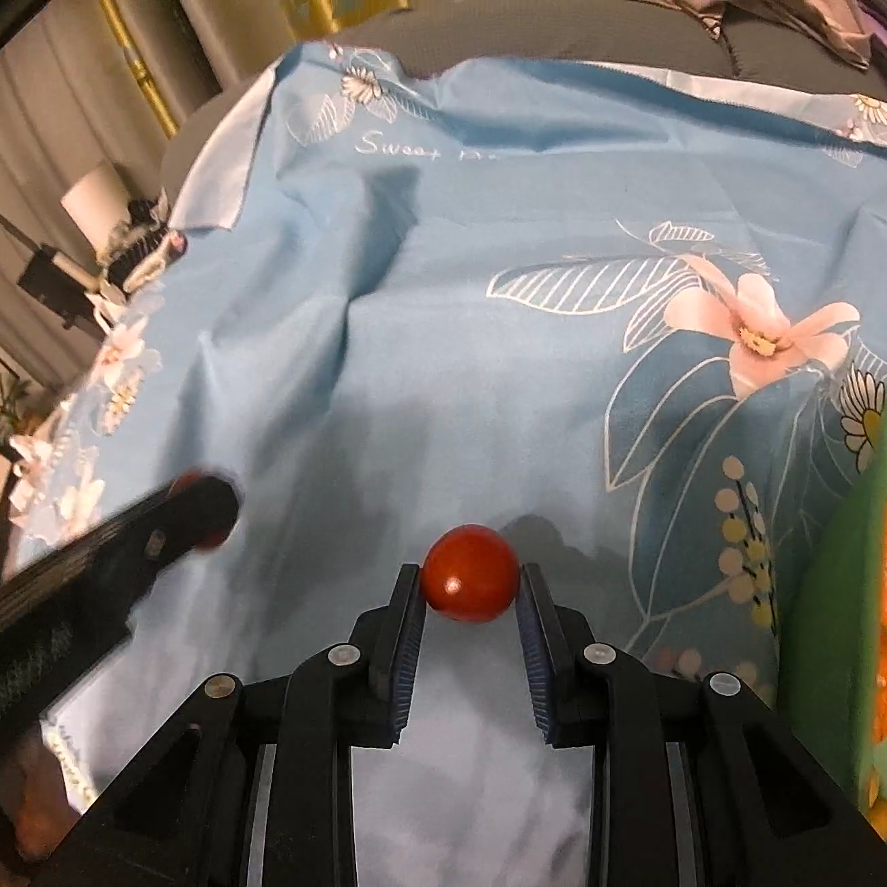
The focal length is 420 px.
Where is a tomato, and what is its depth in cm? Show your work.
Pixel: (472, 571)
Edge pixels: (445, 615), (497, 533)
Apparent size = sqrt((497 - 445)**2 + (615 - 533)**2) = 97 px
True size ~ 2.7 cm
Distance from the camera = focal length * true size / apparent size = 420 * 2.7 / 97 = 11.7 cm
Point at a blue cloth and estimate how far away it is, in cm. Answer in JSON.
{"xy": [619, 321], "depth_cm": 16.9}
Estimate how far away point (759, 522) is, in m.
0.106
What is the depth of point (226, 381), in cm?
21.5
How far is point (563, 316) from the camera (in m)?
0.175
